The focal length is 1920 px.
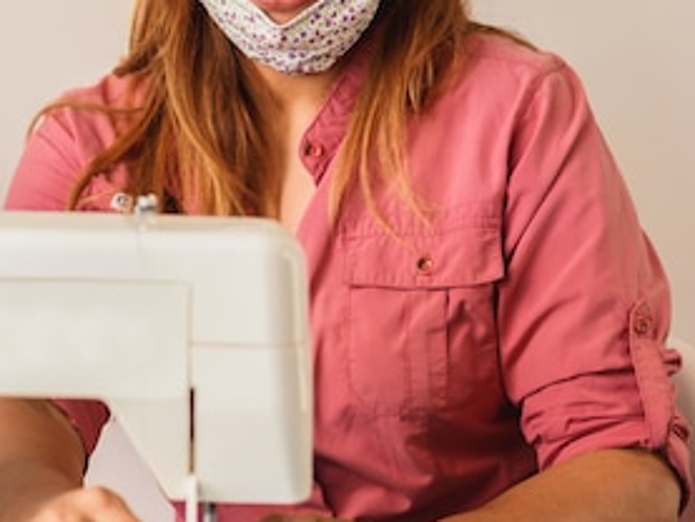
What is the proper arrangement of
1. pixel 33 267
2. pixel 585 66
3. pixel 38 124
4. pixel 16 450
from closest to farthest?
1. pixel 33 267
2. pixel 16 450
3. pixel 38 124
4. pixel 585 66

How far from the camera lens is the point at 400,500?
2104 millimetres

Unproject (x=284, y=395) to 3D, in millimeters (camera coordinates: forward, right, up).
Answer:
(1425, -47, -99)

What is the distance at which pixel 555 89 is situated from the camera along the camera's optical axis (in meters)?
2.07

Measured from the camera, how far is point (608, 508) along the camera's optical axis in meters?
1.86

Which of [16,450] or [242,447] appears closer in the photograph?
[242,447]

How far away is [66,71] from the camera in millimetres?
2817

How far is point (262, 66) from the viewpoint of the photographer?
7.09 ft

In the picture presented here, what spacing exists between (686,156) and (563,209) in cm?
92

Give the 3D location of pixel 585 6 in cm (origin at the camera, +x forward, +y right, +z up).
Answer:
(284, 35, 38)

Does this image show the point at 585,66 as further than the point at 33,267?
Yes

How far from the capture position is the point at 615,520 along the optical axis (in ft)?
6.09

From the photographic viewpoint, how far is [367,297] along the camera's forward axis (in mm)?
2056

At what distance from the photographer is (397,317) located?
6.74ft

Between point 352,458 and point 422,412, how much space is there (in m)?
0.09

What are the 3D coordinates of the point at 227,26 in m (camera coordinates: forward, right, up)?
(2.07, -0.13, 0.25)

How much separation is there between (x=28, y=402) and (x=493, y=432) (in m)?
0.52

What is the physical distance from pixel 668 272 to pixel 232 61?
1.00m

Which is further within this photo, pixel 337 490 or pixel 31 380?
pixel 337 490

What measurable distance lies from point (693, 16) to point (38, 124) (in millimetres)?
1026

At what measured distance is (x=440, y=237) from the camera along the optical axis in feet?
6.70

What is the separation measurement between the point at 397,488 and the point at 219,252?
2.48ft

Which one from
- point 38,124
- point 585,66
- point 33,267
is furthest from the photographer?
point 585,66
